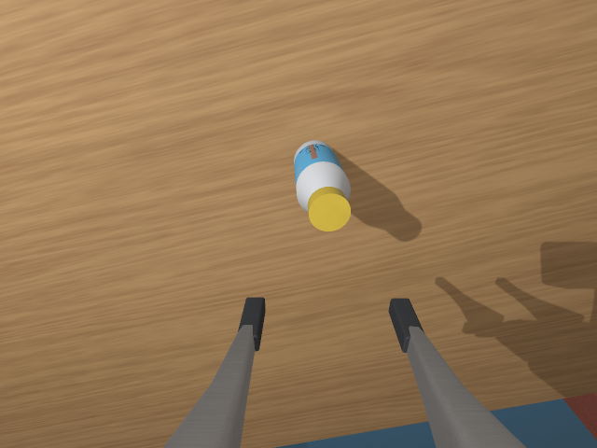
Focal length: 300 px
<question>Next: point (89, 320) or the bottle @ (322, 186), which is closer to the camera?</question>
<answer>The bottle @ (322, 186) is closer.</answer>
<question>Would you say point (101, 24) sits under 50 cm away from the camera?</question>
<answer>Yes.</answer>
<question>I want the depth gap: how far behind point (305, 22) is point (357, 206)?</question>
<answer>Point (357, 206) sits 8.8 cm further back.</answer>
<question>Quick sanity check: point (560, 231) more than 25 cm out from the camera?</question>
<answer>Yes.</answer>
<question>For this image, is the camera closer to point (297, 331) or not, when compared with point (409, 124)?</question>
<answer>No.</answer>
